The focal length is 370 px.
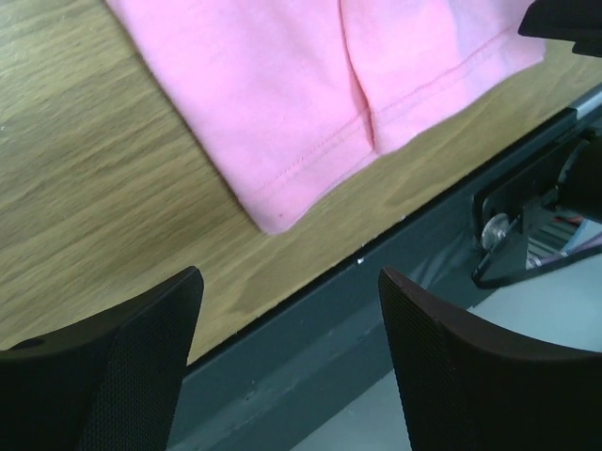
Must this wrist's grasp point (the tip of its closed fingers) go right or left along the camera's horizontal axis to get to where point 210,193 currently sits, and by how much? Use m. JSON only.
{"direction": "left", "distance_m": 0.035}

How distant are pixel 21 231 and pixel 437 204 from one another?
223 millimetres

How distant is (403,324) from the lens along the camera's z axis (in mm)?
114

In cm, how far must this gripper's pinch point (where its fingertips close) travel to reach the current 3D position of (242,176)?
4.8

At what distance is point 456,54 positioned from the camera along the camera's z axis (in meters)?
0.18

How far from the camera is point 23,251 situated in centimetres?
13.9

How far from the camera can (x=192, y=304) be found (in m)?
0.14

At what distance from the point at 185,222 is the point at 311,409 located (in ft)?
0.59

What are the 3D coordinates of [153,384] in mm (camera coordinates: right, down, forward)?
(-42, 44, 103)

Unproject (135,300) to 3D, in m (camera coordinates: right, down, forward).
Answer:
(-0.049, 0.021, 0.108)

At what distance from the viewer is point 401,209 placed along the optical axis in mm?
227

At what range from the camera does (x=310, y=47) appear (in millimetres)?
149

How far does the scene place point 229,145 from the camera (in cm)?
15.1

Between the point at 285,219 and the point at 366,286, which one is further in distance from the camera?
the point at 366,286

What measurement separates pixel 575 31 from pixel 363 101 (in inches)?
3.53

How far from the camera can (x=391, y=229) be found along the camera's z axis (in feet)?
0.77

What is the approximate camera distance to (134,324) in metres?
0.09

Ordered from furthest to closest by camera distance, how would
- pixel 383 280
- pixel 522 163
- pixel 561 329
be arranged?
pixel 561 329 > pixel 522 163 > pixel 383 280

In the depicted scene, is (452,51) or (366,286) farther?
(366,286)

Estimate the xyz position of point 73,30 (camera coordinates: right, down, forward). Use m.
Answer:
(-0.075, -0.065, 0.119)

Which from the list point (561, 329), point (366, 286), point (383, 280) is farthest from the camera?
point (561, 329)

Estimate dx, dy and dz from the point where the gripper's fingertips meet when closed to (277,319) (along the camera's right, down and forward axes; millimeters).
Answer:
(-9, 34, 68)

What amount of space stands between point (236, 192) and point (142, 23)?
72 millimetres

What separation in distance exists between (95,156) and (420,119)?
0.14 metres

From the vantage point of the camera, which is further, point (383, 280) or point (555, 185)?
point (555, 185)

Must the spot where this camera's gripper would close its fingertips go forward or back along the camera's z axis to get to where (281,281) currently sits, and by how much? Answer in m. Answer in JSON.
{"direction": "forward", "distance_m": 0.057}

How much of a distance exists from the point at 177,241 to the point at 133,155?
0.04 m
